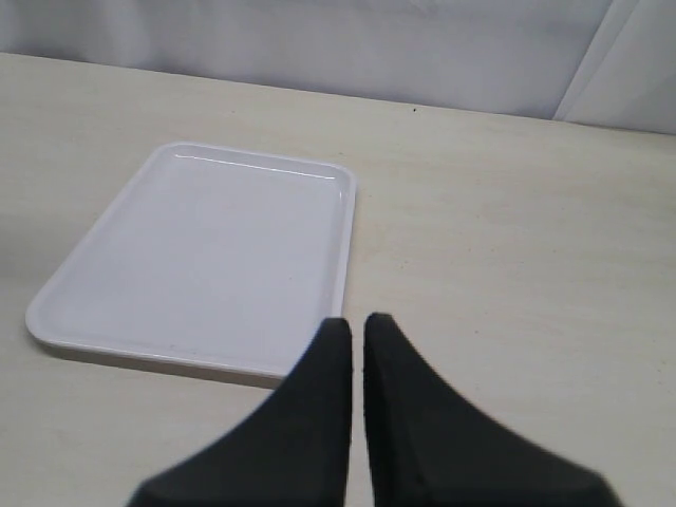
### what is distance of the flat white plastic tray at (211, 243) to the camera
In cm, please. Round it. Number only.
42

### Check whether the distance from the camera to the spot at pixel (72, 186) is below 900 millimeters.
yes

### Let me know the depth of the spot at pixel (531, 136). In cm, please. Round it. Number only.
65

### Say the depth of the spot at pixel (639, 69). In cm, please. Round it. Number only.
62

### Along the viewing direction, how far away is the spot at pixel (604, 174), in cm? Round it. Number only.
59

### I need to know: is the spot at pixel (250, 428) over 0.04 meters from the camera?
yes

